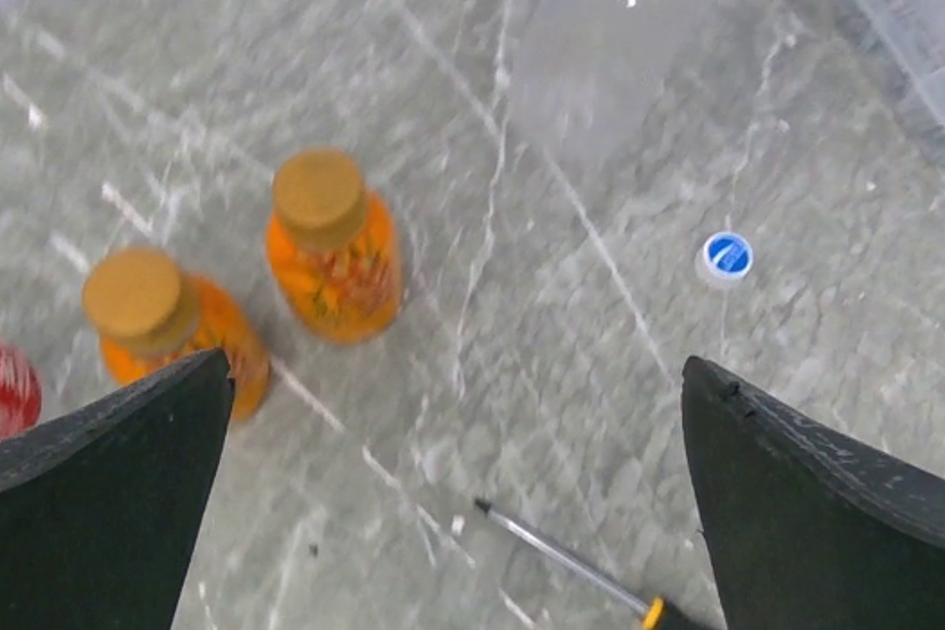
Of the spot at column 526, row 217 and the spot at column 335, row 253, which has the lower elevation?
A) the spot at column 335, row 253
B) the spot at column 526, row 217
B)
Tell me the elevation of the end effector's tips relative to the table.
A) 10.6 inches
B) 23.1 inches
A)
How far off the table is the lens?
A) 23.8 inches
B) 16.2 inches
B)
